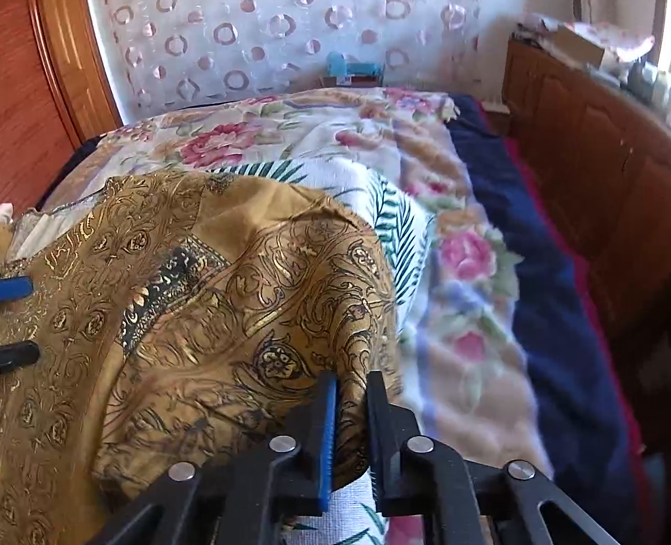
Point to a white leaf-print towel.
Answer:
(394,212)

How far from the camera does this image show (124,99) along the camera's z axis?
1.659 meters

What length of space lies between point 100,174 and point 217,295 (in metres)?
1.040

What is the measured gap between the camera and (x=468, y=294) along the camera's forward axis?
482mm

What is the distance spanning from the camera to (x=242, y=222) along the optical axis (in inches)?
7.27

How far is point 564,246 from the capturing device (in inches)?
20.74

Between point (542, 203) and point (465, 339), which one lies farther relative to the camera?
point (542, 203)

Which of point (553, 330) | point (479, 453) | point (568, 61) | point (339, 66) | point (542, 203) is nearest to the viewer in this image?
point (479, 453)

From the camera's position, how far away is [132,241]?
8.26 inches

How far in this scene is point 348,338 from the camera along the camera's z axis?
4.78 inches

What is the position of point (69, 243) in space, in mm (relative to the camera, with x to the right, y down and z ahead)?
(-235, -31, 223)

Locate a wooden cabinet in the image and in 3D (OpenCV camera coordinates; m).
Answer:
[618,185], at (0.935, -0.318, 0.778)

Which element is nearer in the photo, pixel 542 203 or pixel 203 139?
pixel 542 203

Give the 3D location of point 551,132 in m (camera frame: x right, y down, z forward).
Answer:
(0.951, -0.652, 1.161)

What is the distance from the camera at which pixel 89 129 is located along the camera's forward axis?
151.8 cm

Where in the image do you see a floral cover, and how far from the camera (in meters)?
[463, 276], 0.509 meters

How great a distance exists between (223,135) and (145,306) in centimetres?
96.6

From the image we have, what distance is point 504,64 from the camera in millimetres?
1434

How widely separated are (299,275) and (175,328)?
6.4 cm

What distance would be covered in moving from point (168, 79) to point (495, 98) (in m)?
1.958
